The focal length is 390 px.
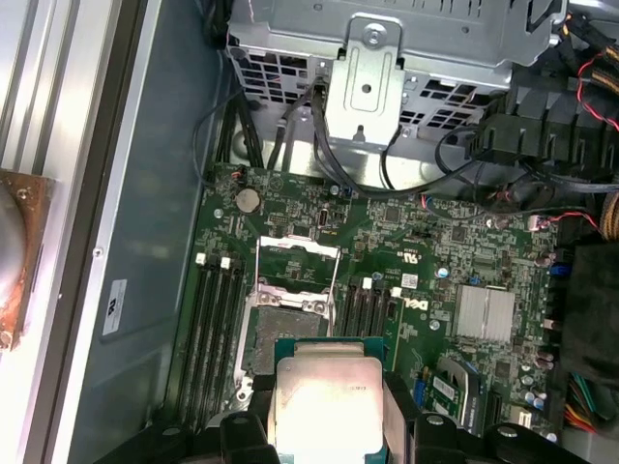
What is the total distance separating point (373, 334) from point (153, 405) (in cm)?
18.6

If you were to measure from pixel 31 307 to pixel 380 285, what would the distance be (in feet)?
1.016

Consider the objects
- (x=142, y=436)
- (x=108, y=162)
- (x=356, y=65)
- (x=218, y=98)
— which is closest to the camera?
(x=142, y=436)

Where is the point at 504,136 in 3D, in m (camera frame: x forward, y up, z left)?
(0.254, 0.066, -0.131)

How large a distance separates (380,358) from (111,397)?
16.9 cm

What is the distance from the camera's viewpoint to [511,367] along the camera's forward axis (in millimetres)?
316

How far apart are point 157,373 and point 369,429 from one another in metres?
0.214

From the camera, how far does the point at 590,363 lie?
264 millimetres

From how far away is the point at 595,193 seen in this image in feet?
0.969

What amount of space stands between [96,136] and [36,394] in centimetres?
12.0

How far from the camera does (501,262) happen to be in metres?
0.323

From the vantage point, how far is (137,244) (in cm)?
22.6

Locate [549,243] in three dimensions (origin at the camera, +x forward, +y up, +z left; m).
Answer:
(0.325, -0.006, -0.207)

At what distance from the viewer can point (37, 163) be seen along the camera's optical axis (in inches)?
13.85

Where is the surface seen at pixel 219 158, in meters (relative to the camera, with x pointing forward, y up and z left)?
(0.343, 0.070, 0.079)

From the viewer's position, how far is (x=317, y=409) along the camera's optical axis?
0.476 feet

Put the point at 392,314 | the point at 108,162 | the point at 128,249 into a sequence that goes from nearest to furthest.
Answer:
the point at 108,162 < the point at 128,249 < the point at 392,314

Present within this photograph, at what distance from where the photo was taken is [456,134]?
0.348 meters

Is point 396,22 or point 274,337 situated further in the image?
point 274,337

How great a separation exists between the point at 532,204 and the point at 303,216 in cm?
19.6

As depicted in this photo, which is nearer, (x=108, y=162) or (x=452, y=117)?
(x=108, y=162)

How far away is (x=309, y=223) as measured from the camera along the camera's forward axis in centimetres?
32.7

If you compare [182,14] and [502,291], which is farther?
[502,291]
